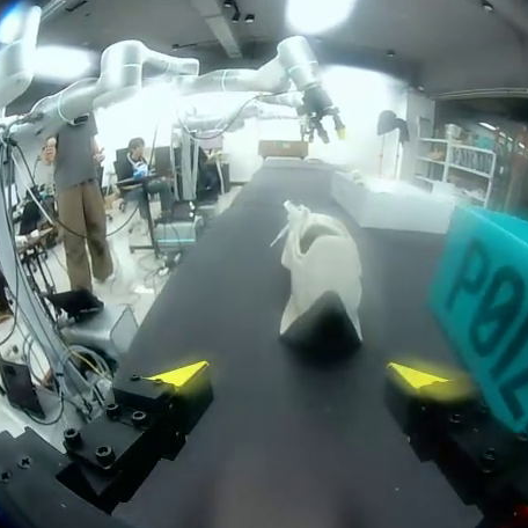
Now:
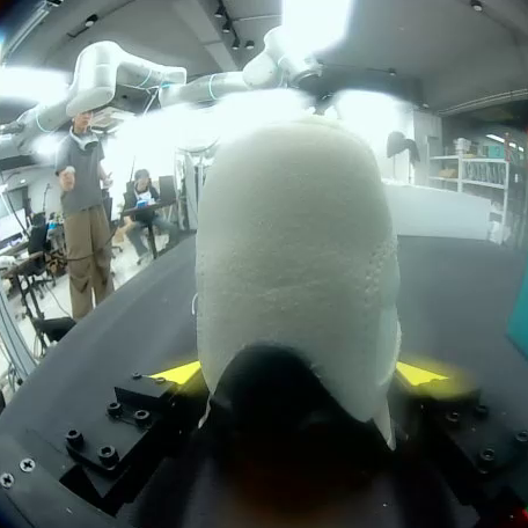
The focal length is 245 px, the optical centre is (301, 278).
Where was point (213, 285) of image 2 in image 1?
[304, 276]
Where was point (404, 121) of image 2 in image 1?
[397, 100]
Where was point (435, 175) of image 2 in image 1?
[424, 156]
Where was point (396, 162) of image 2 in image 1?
[385, 141]
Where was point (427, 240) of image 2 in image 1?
[395, 233]
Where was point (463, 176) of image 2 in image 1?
[450, 160]
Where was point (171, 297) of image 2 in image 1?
[228, 271]
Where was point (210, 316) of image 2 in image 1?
[301, 285]
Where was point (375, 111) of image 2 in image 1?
[369, 89]
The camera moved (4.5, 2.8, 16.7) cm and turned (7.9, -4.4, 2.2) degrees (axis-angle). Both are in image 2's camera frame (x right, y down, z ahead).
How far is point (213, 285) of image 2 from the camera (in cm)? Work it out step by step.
Match in image 1: (304, 276)
Lens distortion: small
Without the rotation = (304, 276) rotated by (-7.9, 4.4, -2.2) degrees = (324, 310)
Shift in x = 324 − 213 = 111 px
Pixels from centre = 324 − 301 = 23 px
Depth = (focal length × move right − pixels from centre × move ahead) ÷ shift = (245 × 4.5 − 23 × 16.7) ÷ 111 = (1102.5 − 384.1) ÷ 111 = 718.4 ÷ 111 = 6.5 cm
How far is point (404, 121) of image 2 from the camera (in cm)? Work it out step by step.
Match in image 1: (397, 100)
Lens distortion: too large to triangulate
Depth ≈ 385.9 cm
